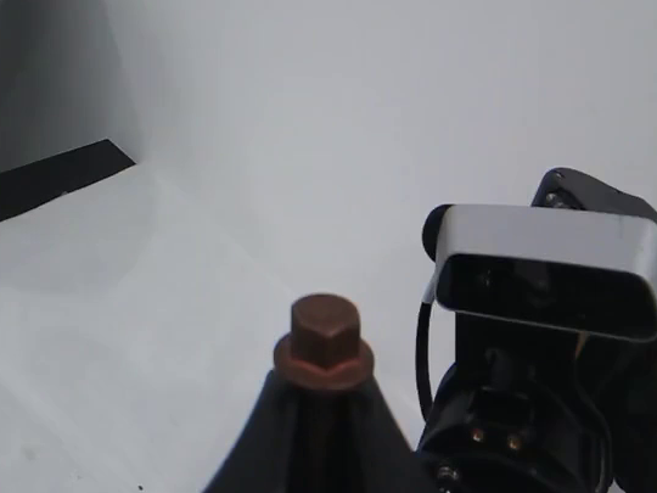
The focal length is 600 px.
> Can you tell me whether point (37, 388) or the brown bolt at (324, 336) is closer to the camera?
the brown bolt at (324, 336)
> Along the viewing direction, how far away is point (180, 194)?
692 millimetres
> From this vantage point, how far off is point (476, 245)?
183 millimetres
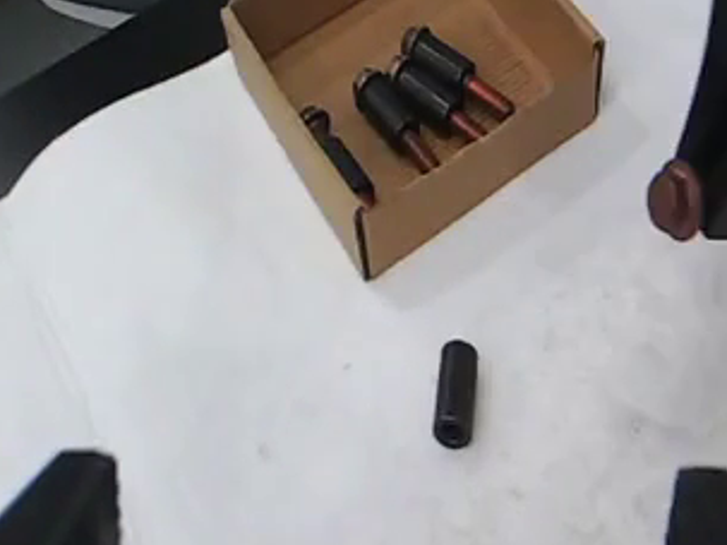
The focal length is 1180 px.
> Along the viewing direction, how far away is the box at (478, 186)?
531 millimetres
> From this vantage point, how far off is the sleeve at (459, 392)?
468 millimetres
